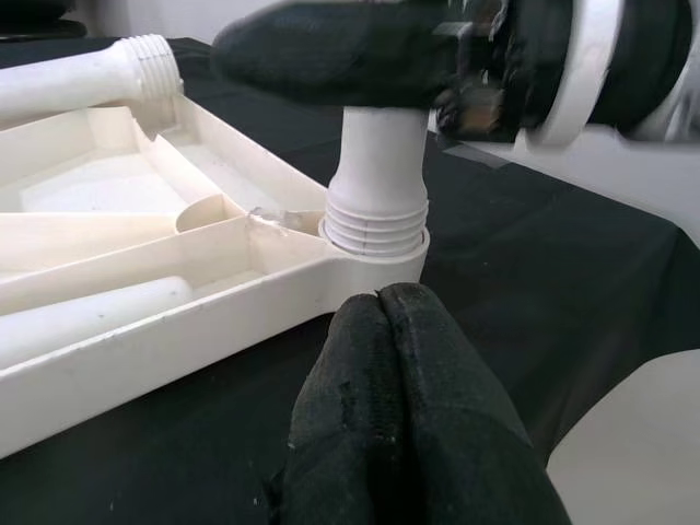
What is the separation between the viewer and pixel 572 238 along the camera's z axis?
1.112ft

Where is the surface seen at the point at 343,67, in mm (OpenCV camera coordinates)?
(-3, -59, 135)

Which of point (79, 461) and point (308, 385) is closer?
point (308, 385)

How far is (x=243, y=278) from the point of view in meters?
0.26

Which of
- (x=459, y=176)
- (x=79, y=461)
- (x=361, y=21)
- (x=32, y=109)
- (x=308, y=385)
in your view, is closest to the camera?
(x=308, y=385)

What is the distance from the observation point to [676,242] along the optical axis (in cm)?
36.0

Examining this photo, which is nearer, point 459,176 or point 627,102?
point 627,102

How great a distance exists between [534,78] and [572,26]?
1.6cm

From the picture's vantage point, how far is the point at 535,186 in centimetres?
41.0

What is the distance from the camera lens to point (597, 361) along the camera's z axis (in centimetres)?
27.1

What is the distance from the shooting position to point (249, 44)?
0.14 metres

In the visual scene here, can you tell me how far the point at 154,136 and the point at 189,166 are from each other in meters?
0.07

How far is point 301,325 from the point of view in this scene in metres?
0.24

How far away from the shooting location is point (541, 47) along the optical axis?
13.0cm

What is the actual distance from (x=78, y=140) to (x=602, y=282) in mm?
406

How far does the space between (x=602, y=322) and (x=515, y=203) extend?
0.13 metres

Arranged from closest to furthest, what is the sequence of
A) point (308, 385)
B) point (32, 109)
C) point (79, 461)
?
1. point (308, 385)
2. point (79, 461)
3. point (32, 109)

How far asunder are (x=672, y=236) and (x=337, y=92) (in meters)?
0.34

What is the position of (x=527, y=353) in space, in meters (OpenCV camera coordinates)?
(0.095, 0.051, 0.242)

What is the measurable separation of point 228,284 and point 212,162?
0.18 meters

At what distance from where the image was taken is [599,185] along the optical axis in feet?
1.36

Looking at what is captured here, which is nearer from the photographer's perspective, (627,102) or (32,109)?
(627,102)

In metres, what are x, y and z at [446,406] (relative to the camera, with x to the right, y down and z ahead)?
(0.013, 0.020, 0.060)
